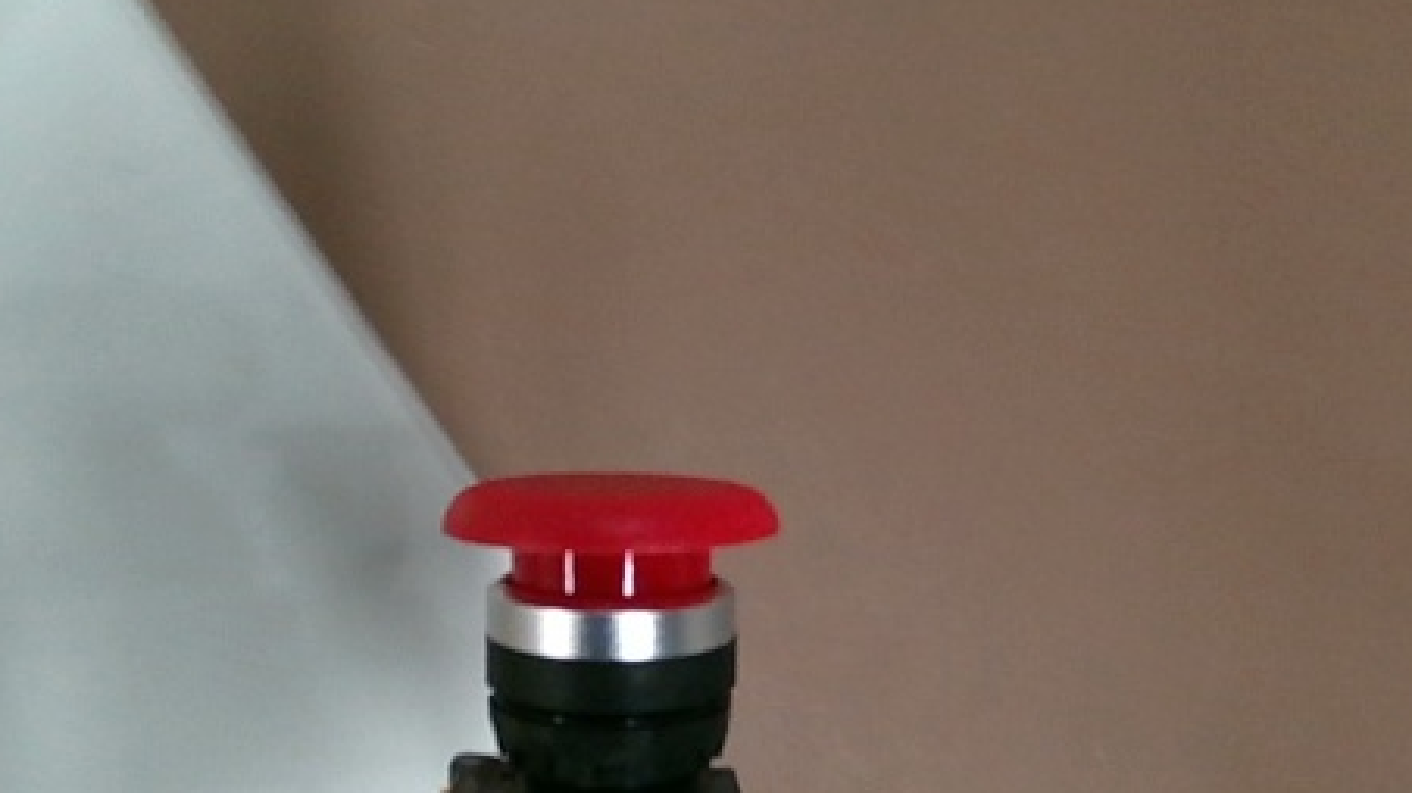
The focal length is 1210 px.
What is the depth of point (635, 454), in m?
0.436
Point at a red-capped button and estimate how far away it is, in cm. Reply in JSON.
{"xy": [588, 535], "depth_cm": 14.1}
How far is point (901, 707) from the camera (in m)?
0.446
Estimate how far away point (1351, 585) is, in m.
0.471
